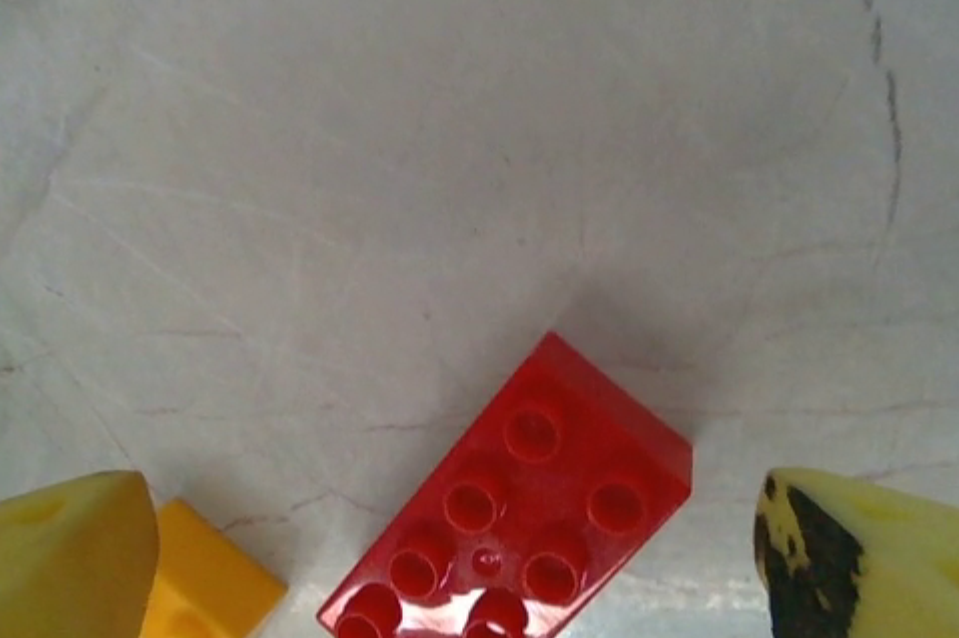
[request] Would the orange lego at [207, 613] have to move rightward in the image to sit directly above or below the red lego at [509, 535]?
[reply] yes
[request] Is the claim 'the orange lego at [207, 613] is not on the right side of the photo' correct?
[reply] yes
